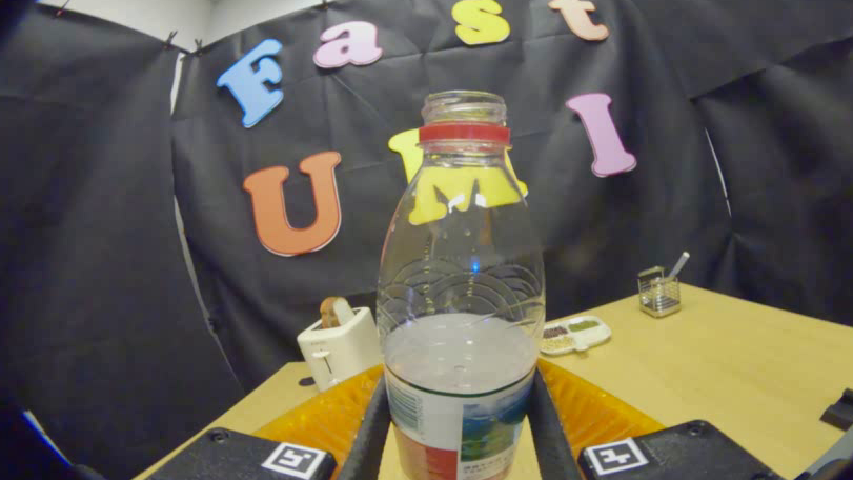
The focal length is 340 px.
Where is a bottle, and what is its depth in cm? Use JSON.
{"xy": [462, 255], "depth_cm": 10.0}
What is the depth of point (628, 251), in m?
0.760
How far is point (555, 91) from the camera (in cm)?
75.3
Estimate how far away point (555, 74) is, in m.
0.752
